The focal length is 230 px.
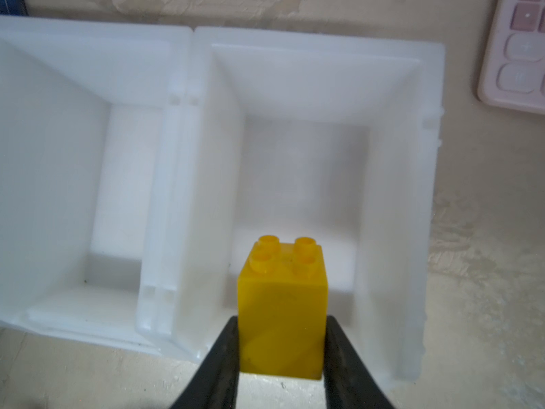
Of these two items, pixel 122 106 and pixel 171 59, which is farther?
pixel 122 106

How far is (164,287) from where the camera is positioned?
11.3cm

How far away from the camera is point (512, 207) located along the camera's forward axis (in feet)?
0.541

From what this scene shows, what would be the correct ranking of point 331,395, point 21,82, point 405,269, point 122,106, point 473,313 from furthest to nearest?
point 122,106
point 473,313
point 21,82
point 405,269
point 331,395

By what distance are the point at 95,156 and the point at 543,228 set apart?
351 mm

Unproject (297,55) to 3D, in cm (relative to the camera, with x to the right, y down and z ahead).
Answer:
(1.2, -6.8, 11.0)

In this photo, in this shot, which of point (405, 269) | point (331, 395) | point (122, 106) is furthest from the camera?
point (122, 106)

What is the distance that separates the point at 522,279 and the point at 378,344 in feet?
0.448

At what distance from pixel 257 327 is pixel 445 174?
0.176m

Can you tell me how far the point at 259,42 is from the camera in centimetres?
11.1

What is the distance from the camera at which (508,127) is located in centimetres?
16.7

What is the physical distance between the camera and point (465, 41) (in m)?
0.174

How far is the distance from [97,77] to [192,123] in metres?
0.098

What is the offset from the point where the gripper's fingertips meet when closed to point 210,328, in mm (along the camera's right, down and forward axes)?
(-44, 27, 60)

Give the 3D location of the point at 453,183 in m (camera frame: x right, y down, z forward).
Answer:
(0.139, -0.015, 0.171)

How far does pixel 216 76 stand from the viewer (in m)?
0.121

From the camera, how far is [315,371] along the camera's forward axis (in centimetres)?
8.5

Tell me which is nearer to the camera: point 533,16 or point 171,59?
point 171,59

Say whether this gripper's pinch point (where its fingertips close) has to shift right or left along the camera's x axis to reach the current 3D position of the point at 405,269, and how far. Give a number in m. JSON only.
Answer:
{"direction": "right", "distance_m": 0.056}

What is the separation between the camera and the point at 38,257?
164mm

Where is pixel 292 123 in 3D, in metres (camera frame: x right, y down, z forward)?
(0.016, -0.061, 0.182)

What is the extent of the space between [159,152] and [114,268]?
13.3 centimetres

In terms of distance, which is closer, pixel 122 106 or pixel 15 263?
pixel 15 263

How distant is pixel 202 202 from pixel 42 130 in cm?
12.6

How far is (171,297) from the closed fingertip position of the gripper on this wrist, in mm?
54

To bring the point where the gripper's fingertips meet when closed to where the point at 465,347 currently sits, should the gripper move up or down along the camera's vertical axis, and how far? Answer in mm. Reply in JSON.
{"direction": "down", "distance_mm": 50}

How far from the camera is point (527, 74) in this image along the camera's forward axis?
5.96 inches
